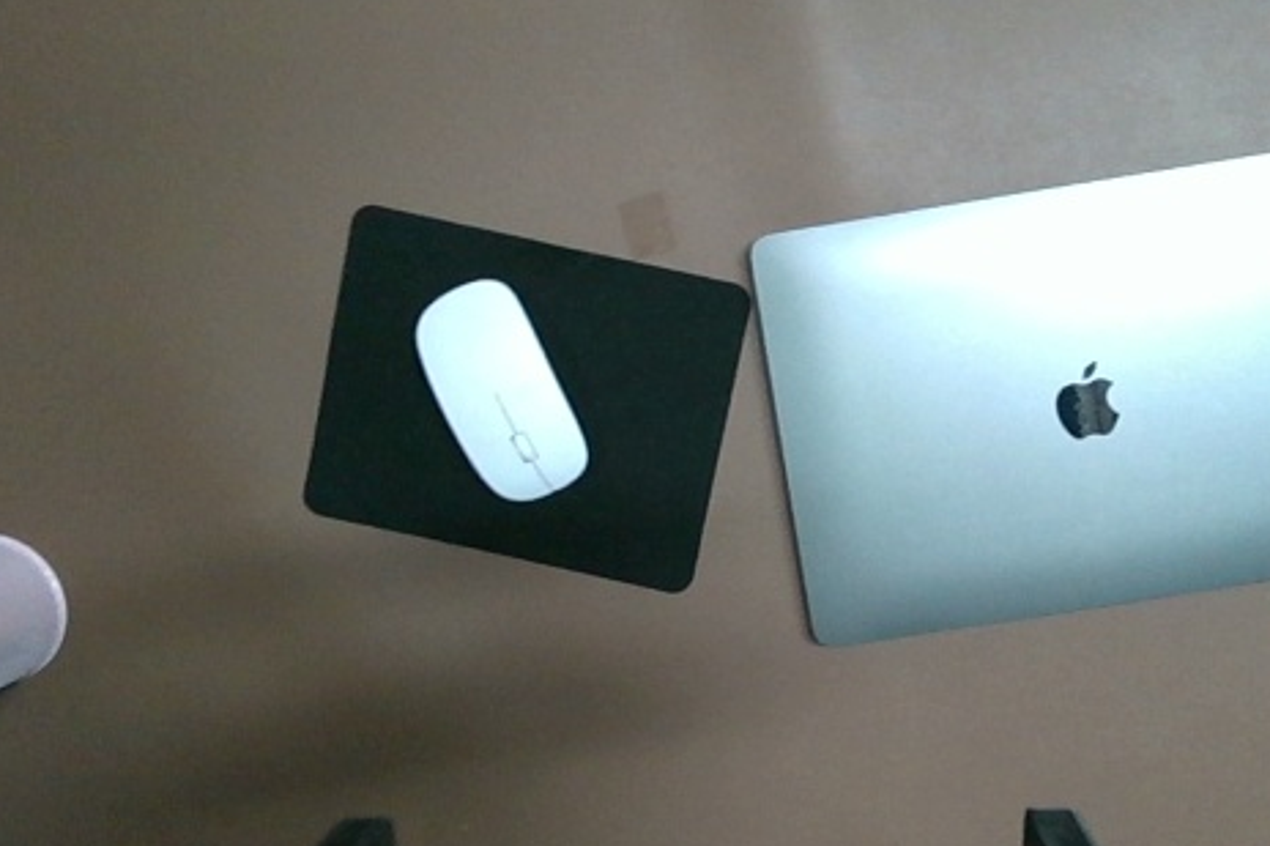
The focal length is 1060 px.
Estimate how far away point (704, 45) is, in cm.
51.9
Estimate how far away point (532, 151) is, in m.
0.527
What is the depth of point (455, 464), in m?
0.542
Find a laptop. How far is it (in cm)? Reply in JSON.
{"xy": [1098, 395], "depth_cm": 52.6}
